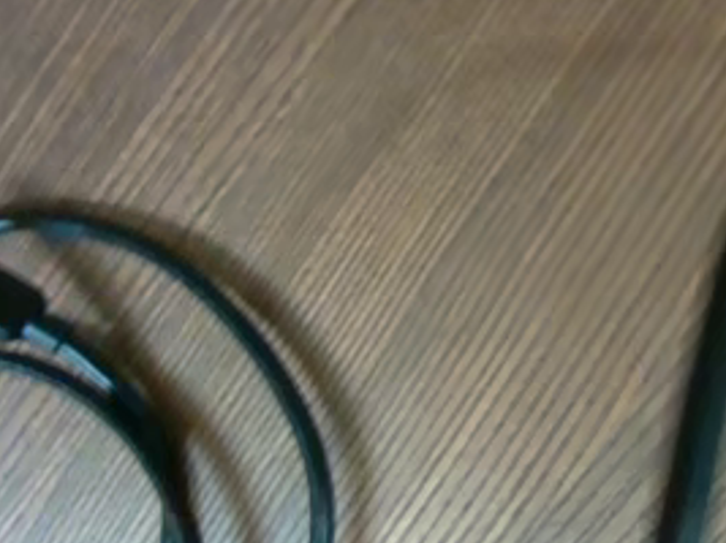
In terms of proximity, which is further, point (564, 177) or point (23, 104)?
point (23, 104)

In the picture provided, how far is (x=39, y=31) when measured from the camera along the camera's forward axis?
0.785ft

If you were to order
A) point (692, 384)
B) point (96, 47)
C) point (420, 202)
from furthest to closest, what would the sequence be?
1. point (96, 47)
2. point (420, 202)
3. point (692, 384)

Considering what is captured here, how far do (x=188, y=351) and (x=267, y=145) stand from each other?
53 mm

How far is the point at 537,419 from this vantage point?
0.191 metres

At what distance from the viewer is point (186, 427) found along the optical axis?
22.2 centimetres

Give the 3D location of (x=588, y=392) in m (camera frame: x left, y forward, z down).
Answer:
(-0.049, 0.187, 0.026)

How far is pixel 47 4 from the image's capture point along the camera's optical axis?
0.239 meters

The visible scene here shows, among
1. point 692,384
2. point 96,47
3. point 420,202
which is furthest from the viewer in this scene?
point 96,47

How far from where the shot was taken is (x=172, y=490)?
0.218 m

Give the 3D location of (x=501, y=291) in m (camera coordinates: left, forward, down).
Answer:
(-0.031, 0.195, 0.005)

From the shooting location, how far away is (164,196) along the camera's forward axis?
225 millimetres

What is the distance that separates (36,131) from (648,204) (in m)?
0.150

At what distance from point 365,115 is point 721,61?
0.262 ft

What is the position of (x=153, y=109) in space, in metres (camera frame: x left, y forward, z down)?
(0.048, 0.227, -0.038)

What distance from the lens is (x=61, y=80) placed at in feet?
0.776

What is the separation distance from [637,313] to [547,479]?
0.137 ft

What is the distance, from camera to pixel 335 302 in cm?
20.9

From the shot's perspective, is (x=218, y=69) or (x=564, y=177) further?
(x=218, y=69)

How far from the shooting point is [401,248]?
0.204m

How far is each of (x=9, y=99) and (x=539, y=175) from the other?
0.134 meters

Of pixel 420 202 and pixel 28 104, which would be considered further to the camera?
pixel 28 104
